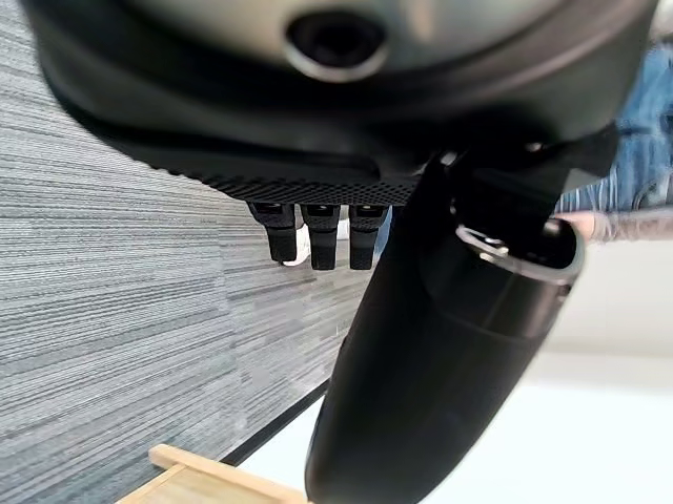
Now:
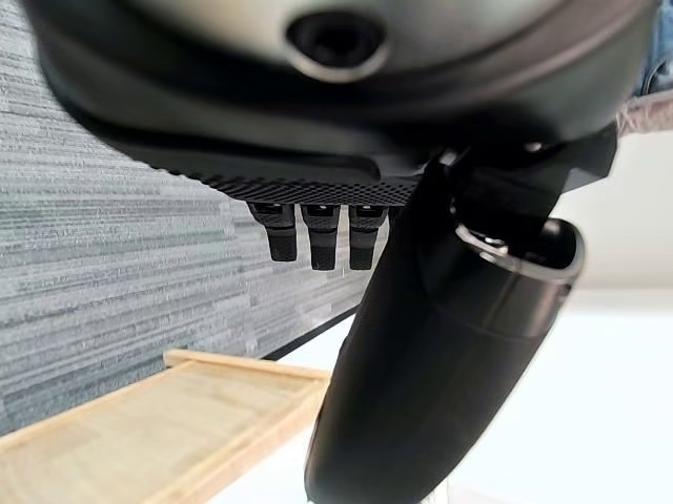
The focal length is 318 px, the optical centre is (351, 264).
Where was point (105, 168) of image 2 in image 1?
[98, 261]
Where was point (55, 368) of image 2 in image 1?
[36, 483]
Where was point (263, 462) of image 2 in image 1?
out of view
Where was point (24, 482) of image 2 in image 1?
out of view
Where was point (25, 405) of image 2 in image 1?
out of view
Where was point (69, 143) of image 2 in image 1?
[62, 240]
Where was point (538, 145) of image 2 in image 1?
on the gripper
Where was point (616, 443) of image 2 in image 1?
out of view
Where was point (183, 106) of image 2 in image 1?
on the gripper
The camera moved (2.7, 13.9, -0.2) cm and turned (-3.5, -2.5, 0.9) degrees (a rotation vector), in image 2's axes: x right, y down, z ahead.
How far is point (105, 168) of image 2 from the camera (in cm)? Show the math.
Match in image 1: (98, 261)
Lens distortion: small
Without the rotation = (98, 261) rotated by (3.5, 2.5, -0.9) degrees = (119, 246)
Shift in y = 246 − 168 = 78 px
Pixels from centre = 246 − 264 = -18 px
Depth = (focal length × move down − pixels from centre × move ahead) ÷ shift = (318 × 13.9 − (-18) × (-0.2)) ÷ 78 = (4420.2 − 3.6) ÷ 78 = 4416.6 ÷ 78 = 56.6 cm
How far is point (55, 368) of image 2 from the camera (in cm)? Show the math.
Match in image 1: (36, 483)
Lens distortion: too large to triangulate
Depth by eye ≈ 49.9 cm
